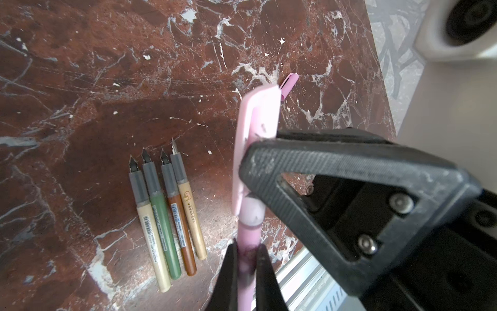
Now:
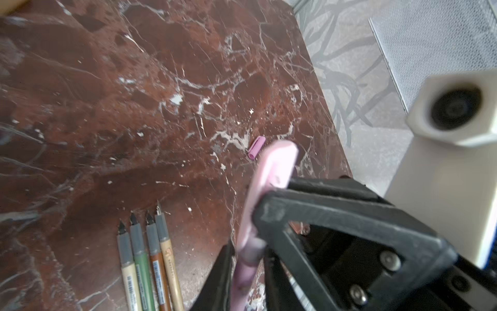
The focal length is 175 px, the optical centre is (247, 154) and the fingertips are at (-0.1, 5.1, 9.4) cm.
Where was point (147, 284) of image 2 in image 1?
[166, 226]
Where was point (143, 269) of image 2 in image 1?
[161, 211]
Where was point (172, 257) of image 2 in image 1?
[191, 201]
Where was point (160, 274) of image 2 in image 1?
[180, 218]
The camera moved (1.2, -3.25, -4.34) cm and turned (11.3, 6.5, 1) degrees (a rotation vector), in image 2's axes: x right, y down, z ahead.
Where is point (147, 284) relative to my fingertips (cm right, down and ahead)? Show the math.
In image 1: (166, 226)
Lens distortion: small
Corrected for the turn = (166, 226) rotated by (-11.3, -6.5, -1) degrees = (131, 279)
Disparity in x = 131 - 147 = -16 px
Pixels from centre = 131 - 247 = -116 px
Depth = (focal length * move right - pixels from centre * move ahead) / disparity = (175 * 1.2 - (-116) * (-4.34)) / (-16) = (210 - 503.44) / (-16) = -293.44 / (-16) = 18.3 cm
Right of the camera: about -10.5 cm
Down from the camera: about 12.7 cm
Offset = (right, down, depth) - fingertips = (-10.5, 12.7, 18.3) - (-0.1, 5.1, 9.4) = (-10.4, 7.6, 8.9) cm
Between the fingers? no
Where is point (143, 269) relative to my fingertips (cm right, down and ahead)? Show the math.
In image 1: (161, 211)
Lens distortion: small
Corrected for the turn = (161, 211) rotated by (-11.3, -6.5, -1) degrees = (126, 260)
Disparity in x = 126 - 143 = -17 px
Pixels from centre = 126 - 247 = -121 px
Depth = (focal length * move right - pixels from centre * move ahead) / disparity = (175 * 1.2 - (-121) * (-4.34)) / (-17) = (210 - 525.14) / (-17) = -315.14 / (-17) = 18.5 cm
Right of the camera: about -11.0 cm
Down from the camera: about 11.4 cm
Offset = (right, down, depth) - fingertips = (-11.0, 11.4, 18.5) - (-0.1, 5.1, 9.4) = (-10.9, 6.3, 9.1) cm
Between the fingers? no
